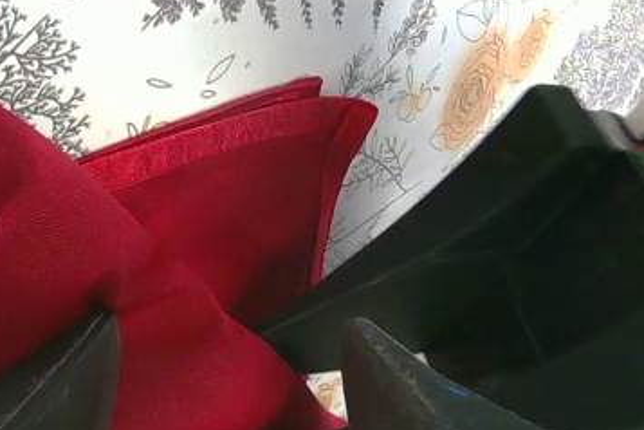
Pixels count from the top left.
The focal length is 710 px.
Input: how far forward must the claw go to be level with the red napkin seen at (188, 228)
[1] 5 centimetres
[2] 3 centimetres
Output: [2]
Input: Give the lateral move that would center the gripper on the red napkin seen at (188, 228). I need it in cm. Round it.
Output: 1 centimetre to the left
